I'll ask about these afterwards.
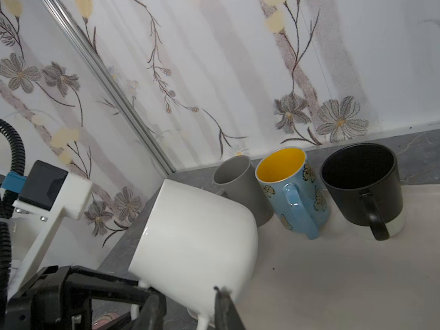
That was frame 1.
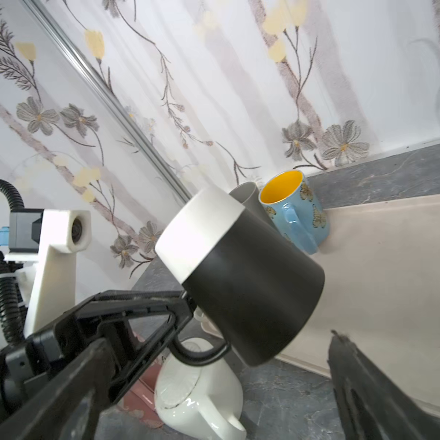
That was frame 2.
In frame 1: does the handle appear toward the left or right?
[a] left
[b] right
b
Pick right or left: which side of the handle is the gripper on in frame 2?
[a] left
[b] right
a
